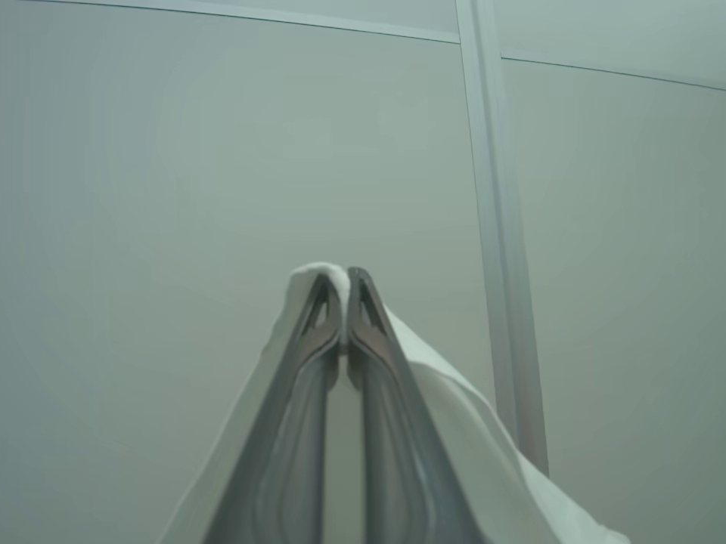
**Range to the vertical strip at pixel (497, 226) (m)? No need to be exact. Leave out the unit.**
0.52

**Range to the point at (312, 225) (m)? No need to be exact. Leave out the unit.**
0.45

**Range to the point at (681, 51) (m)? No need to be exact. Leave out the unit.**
0.65

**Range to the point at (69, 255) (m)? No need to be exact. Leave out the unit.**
0.36

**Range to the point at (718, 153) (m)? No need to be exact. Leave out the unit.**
0.65

